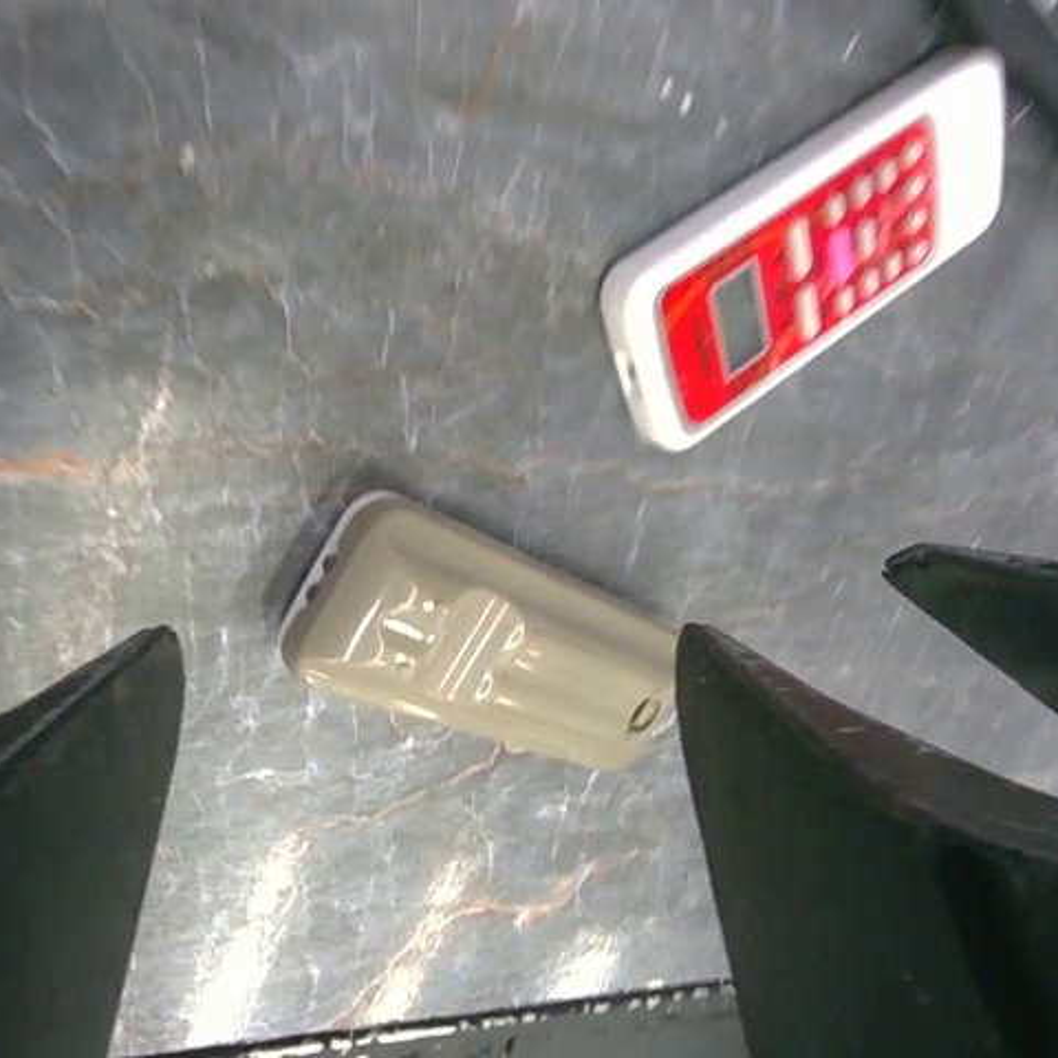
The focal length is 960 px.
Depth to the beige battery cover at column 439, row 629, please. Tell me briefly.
Estimated at 22.4 centimeters.
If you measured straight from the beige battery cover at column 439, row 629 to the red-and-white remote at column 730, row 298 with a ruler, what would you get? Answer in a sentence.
It comes to 10.9 centimeters.
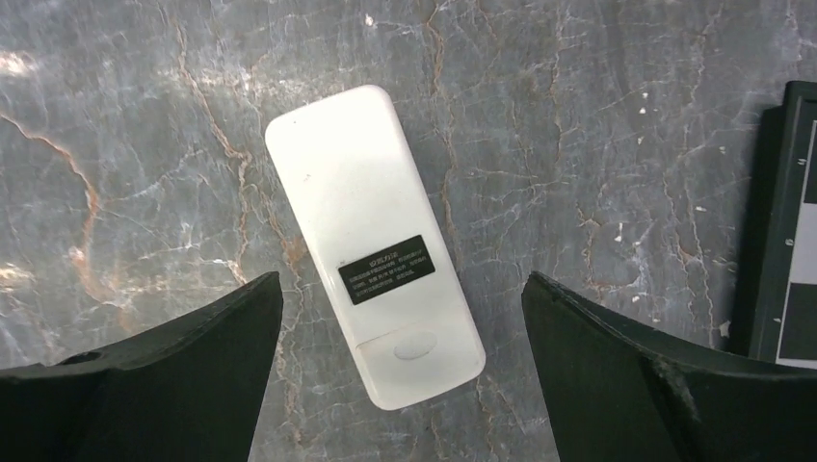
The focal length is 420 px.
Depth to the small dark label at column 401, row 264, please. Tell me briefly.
Estimated at 17.2 centimeters.
